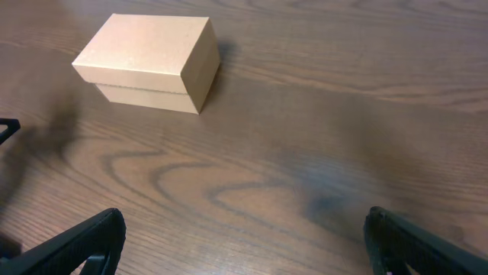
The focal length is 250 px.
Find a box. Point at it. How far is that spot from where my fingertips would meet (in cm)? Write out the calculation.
Where the fingertips would meet: at (241, 227), depth ≈ 9.5 cm
Box: at (148, 59), depth ≈ 37.0 cm
Ahead = object depth - fingertip depth = 37.0 - 9.5 = 27.5 cm
Right of the fingertips ≈ -14.0 cm
Down from the fingertips ≈ -14.9 cm
Distance = √(ahead² + right² + down²) = √(27.5² + (-14.0)² + (-14.9)²) = 34.3 cm
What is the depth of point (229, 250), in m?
0.317
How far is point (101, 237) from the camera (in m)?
0.081
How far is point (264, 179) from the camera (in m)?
0.359
